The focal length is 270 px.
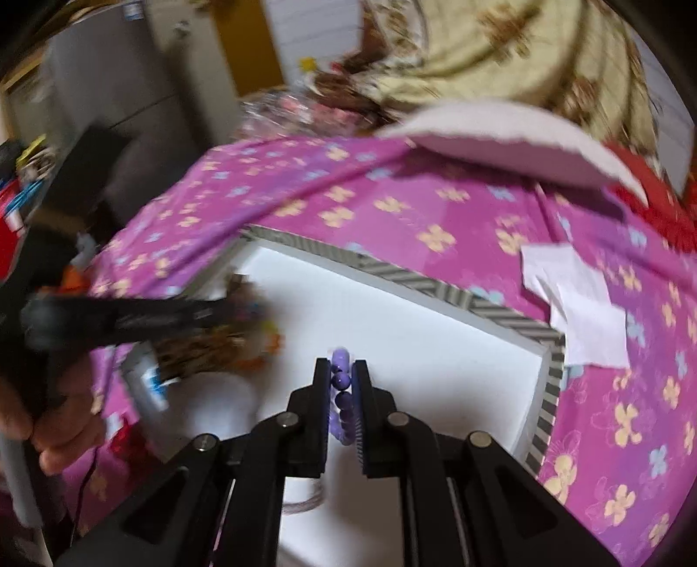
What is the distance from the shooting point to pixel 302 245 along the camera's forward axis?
26.3 centimetres

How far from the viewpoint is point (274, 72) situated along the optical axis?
0.848 meters

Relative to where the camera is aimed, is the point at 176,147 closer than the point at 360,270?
No

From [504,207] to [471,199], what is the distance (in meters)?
0.048

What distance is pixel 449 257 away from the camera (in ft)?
0.830

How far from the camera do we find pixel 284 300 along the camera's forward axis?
0.254 meters

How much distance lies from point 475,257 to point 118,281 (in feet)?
1.838

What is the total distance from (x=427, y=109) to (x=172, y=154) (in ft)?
4.153

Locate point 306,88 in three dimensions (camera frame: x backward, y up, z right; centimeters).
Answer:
(-65.1, 66.5, -9.6)

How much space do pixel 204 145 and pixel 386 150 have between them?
4.823 ft

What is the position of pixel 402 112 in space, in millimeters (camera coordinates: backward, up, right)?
(-580, 503, 180)

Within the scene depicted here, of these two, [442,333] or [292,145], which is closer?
[442,333]

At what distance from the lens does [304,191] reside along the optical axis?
365mm

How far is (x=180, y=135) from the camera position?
99.9cm

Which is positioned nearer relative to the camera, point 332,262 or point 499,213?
point 332,262

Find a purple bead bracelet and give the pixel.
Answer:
[341, 384]

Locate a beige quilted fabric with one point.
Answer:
[501,48]

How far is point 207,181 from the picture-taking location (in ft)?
1.737

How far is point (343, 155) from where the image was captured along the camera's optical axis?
46.8 cm
